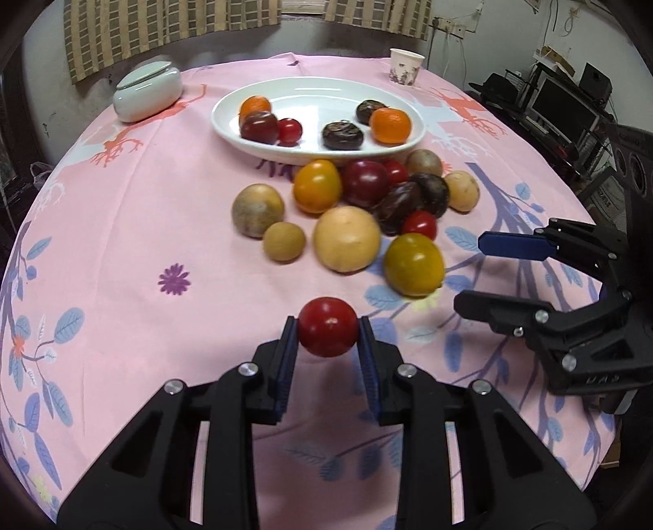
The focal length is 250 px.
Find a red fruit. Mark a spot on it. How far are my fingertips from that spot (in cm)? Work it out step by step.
Where the fingertips would meet: pixel (326, 324), depth ≈ 13.1 cm
Red fruit: pixel (366, 184), depth ≈ 18.2 cm
Forward = object depth − fingertip depth = 18.2 − 13.1 = 5.1 cm
Right of the fingertips ≈ 3.0 cm
Down from the fingertips ≈ -9.1 cm
Straight-line distance = √(forward² + right² + down²) = √(5.1² + 3.0² + (-9.1)²) = 10.9 cm
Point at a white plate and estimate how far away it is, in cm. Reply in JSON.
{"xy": [318, 102], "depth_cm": 31.3}
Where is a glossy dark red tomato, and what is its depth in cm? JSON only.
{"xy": [291, 129], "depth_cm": 22.0}
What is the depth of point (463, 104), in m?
0.396
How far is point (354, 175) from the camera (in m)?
0.184
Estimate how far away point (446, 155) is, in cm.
27.9
